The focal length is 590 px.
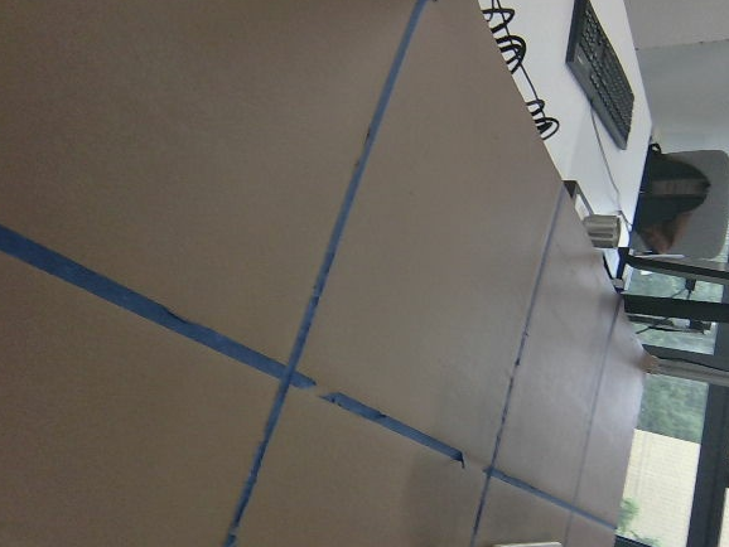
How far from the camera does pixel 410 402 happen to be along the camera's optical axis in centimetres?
53.9

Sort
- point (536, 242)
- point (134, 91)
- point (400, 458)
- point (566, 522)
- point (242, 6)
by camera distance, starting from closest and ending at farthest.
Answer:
point (134, 91), point (242, 6), point (400, 458), point (536, 242), point (566, 522)

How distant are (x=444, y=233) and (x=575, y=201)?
50.1 centimetres

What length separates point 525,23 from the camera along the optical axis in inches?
36.06

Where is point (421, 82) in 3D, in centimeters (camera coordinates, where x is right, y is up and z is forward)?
(4.9, 16.2, 50.2)

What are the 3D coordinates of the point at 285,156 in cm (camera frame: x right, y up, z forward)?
(-5.1, 7.6, 38.3)

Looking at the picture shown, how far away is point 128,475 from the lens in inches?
12.28

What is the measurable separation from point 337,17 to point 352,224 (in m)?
0.145

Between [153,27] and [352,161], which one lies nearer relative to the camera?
[153,27]

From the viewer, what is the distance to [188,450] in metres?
0.342

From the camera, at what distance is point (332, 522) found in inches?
18.10

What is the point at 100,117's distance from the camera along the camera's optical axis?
11.16 inches

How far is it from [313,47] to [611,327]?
900 mm

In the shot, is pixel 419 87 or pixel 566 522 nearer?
pixel 419 87

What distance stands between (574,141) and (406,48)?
76.2cm

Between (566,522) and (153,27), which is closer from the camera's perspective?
(153,27)

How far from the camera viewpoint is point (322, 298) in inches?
16.74

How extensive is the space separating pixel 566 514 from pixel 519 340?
0.443m

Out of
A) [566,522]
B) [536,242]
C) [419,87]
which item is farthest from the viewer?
[566,522]

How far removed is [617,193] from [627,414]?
520 mm

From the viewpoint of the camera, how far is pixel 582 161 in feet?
3.891

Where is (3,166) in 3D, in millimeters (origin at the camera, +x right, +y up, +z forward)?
(-154, 45, 251)

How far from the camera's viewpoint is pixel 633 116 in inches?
58.01
